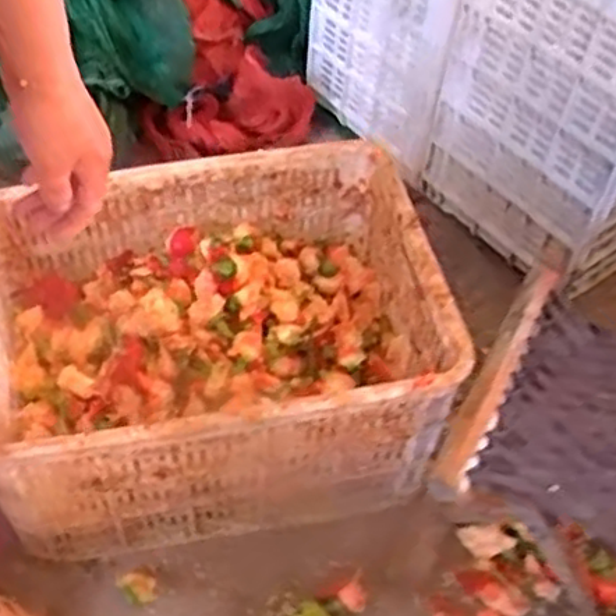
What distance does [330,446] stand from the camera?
96.8 centimetres

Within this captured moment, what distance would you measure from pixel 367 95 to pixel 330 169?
1.182ft

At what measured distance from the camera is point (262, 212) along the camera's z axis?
3.747ft

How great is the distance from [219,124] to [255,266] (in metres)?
0.450

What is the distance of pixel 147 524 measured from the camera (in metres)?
1.026

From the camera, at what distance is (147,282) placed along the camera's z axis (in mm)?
1082

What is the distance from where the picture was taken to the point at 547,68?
109.8 cm

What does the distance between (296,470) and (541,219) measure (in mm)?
539

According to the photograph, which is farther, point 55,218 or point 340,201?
point 340,201

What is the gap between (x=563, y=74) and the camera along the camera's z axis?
3.543 ft

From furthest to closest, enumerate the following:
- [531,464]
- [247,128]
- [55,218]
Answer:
[247,128] → [531,464] → [55,218]

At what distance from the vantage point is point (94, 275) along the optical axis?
114.0cm

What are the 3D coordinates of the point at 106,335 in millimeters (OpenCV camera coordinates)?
(-265, 36, 1085)

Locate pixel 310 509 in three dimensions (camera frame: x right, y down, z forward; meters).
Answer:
(-0.001, 0.251, 1.085)

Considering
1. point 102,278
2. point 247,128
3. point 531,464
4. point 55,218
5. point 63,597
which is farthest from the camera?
point 247,128

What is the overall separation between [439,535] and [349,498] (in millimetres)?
120

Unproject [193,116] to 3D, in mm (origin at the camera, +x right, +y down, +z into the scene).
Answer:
(-202, -336, 1446)

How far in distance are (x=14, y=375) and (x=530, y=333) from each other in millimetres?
628

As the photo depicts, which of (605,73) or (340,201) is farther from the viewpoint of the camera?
(340,201)

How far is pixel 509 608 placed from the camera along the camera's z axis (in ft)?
3.456

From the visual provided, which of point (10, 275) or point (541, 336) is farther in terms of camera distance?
point (10, 275)

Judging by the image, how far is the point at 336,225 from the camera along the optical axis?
3.839ft

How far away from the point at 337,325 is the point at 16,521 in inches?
17.88
